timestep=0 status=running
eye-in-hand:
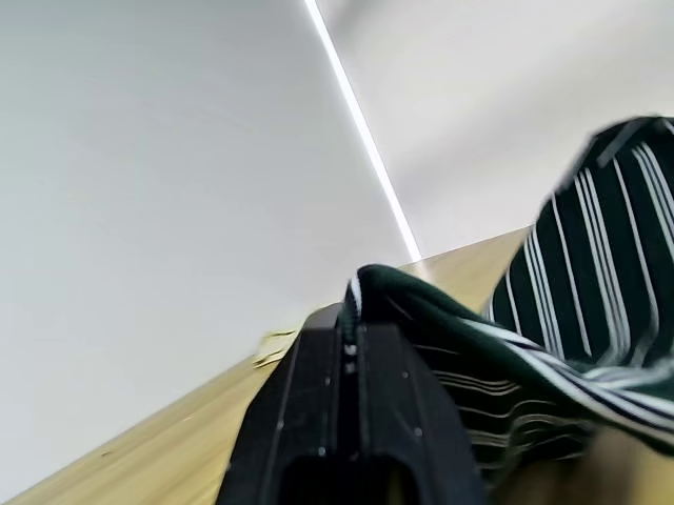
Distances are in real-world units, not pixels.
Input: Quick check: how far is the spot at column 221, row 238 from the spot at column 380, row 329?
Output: 76.3 centimeters
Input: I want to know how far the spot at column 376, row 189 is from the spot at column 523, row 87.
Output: 50.6 centimeters
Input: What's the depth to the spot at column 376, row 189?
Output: 113.9 centimeters
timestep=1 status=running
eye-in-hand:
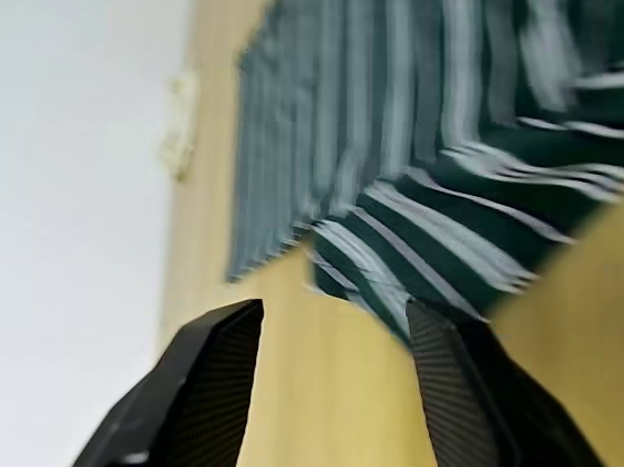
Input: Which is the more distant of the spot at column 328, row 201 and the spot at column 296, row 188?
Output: the spot at column 296, row 188
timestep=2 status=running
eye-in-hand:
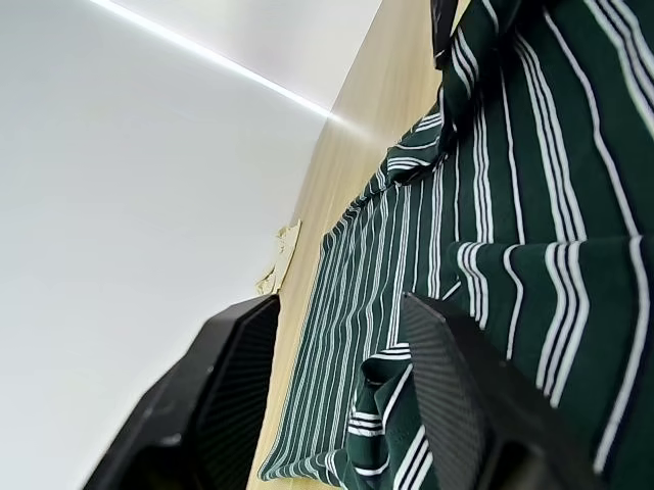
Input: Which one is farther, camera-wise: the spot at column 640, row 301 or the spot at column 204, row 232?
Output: the spot at column 204, row 232
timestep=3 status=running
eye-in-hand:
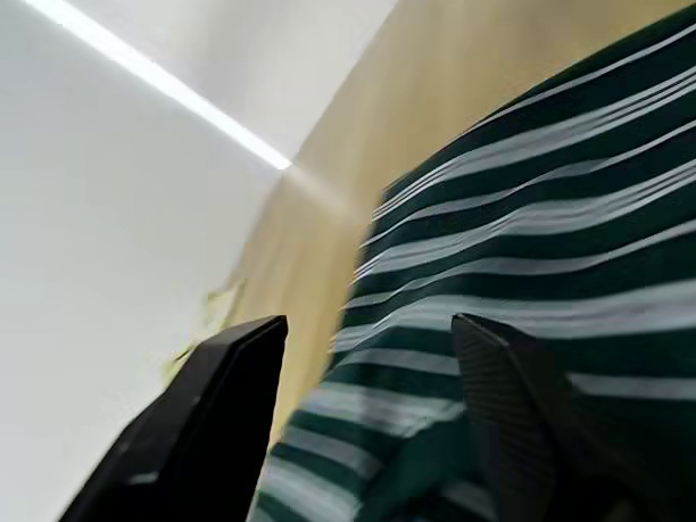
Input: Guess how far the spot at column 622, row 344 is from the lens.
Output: 9.4 centimeters
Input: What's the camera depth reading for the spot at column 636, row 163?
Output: 11.4 centimeters
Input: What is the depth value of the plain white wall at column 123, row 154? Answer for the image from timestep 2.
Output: 72.2 centimeters
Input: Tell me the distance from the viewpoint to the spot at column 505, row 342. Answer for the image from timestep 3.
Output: 6.9 centimeters
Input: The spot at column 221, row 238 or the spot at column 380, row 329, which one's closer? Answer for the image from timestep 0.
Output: the spot at column 380, row 329
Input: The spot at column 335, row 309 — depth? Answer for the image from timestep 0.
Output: 8.4 centimeters
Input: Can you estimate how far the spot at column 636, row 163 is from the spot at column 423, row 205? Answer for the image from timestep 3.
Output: 10.1 centimeters
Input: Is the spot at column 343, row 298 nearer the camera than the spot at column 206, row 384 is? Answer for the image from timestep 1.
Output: no
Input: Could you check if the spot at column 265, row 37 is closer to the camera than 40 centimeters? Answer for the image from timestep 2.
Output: no
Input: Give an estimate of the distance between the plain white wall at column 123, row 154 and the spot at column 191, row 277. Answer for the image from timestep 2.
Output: 32.9 centimeters
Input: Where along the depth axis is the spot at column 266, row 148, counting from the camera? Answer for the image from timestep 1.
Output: 36.6 centimeters
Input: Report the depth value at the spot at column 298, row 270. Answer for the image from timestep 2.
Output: 58.2 centimeters
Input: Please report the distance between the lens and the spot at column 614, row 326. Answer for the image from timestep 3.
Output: 9.8 centimeters
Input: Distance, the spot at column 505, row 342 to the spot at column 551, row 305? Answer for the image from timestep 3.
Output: 5.8 centimeters
